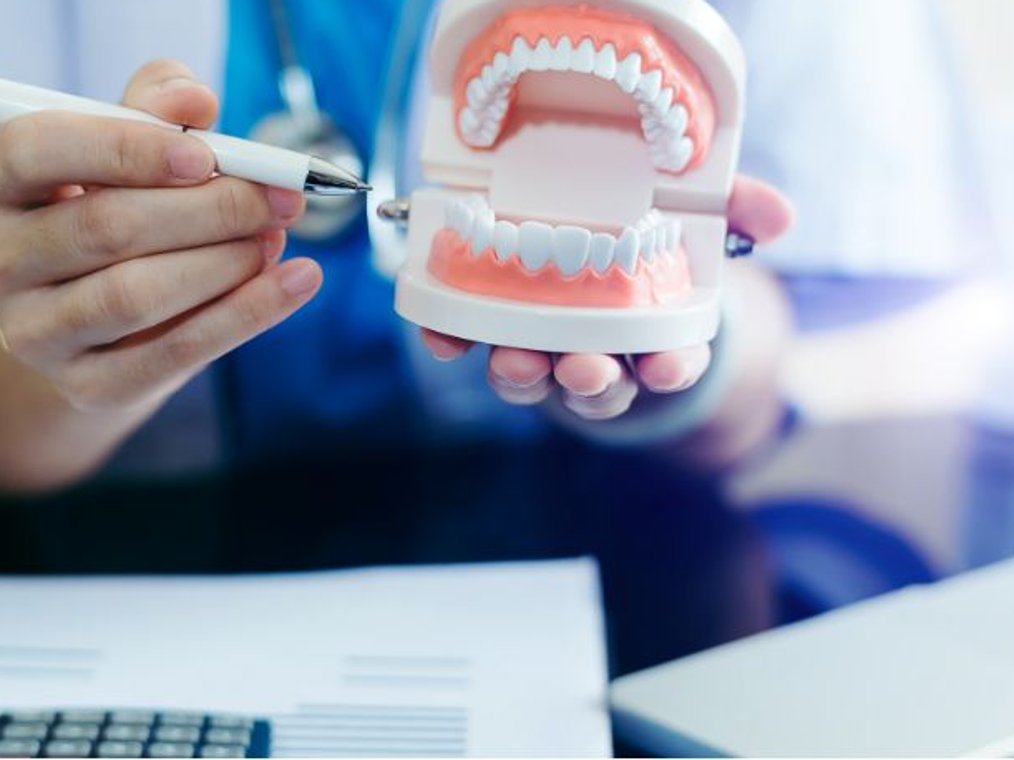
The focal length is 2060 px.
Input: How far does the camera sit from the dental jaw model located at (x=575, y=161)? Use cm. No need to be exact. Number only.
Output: 54
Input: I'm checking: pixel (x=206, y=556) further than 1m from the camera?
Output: no
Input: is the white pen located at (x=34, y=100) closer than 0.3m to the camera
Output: no
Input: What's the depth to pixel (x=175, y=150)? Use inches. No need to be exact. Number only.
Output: 20
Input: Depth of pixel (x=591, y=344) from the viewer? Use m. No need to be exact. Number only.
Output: 0.50
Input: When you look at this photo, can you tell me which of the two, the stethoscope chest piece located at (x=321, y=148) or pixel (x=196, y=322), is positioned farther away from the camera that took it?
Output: stethoscope chest piece located at (x=321, y=148)
